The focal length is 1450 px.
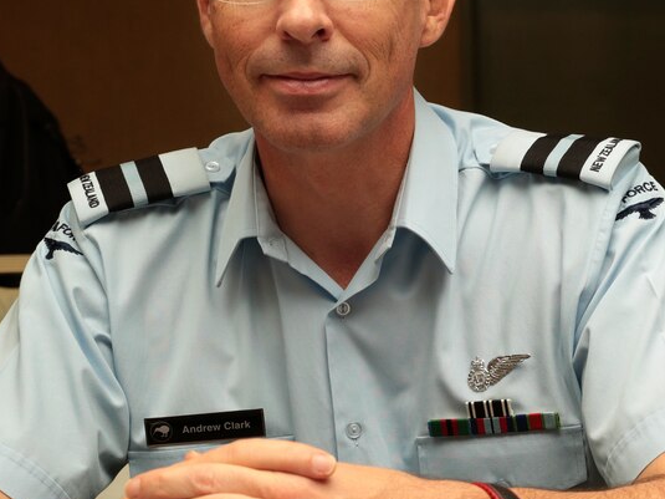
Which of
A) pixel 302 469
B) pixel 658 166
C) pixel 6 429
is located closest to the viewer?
pixel 302 469

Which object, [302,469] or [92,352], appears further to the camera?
[92,352]

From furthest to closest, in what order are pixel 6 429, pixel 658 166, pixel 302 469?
1. pixel 658 166
2. pixel 6 429
3. pixel 302 469

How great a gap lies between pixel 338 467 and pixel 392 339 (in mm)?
363

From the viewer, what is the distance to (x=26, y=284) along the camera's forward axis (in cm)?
138

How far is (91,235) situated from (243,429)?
239 millimetres

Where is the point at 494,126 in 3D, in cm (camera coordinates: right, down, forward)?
(17, -13, 148)

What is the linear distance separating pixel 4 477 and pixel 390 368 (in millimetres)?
345

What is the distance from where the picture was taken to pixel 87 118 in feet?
17.1

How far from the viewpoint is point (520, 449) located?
51.5 inches

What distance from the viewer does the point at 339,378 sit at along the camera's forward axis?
132cm

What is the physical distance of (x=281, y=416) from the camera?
1345 millimetres

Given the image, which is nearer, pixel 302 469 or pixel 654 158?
pixel 302 469

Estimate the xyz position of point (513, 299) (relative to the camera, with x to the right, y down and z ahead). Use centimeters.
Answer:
(17, 5, 131)

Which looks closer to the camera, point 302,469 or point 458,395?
point 302,469

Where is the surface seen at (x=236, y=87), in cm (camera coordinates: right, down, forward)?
(-8, -14, 129)

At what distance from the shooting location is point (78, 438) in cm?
131

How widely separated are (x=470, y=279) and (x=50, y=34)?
4146 mm

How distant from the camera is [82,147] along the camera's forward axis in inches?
205

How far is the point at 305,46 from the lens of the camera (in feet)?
4.11

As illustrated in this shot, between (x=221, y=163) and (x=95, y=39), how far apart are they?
12.8 ft

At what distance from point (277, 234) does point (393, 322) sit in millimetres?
132

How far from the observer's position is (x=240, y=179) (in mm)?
1379
